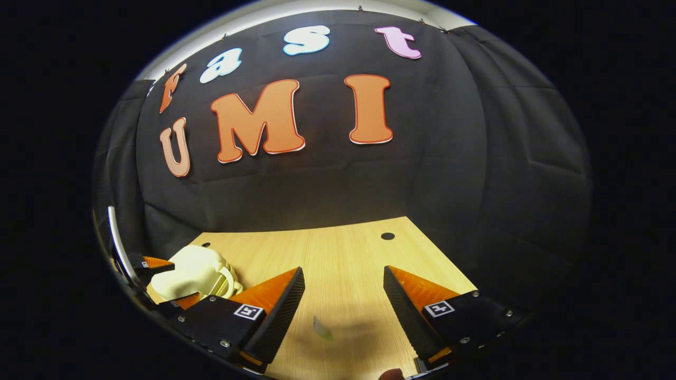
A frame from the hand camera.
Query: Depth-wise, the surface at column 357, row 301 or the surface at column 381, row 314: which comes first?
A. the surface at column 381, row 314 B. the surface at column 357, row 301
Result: A.
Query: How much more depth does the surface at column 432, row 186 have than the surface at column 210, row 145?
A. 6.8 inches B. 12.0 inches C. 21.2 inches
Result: A.
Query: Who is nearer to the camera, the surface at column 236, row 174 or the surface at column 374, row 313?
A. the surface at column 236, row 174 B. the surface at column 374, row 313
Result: B.
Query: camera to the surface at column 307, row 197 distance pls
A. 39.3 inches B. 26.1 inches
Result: B.
